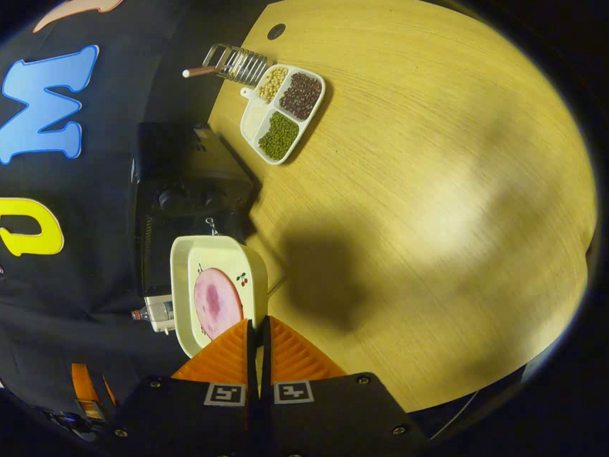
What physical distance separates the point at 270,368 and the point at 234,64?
43.0 cm

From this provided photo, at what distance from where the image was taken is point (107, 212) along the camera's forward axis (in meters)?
0.491

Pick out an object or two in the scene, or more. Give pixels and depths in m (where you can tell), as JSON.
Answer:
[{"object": "wire rack", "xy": [235, 65]}, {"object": "pink round ham slice", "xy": [215, 303], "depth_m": 0.167}]

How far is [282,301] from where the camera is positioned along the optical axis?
13.30 inches

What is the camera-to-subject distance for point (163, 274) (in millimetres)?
375

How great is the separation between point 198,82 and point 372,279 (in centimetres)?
56.3

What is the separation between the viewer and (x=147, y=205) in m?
0.245

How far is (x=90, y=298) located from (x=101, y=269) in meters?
0.169

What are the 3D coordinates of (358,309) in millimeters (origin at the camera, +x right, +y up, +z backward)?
(65, -101, -237)

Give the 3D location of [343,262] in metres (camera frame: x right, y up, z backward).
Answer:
(0.045, -0.043, -0.251)

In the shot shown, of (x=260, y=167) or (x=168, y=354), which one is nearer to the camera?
(x=260, y=167)

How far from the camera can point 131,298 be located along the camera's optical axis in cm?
66.9

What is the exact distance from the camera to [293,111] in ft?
0.876

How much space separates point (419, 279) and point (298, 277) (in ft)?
0.559

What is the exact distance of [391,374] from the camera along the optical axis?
7.62 inches

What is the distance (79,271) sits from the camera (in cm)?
49.6

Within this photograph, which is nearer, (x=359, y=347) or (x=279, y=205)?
(x=359, y=347)
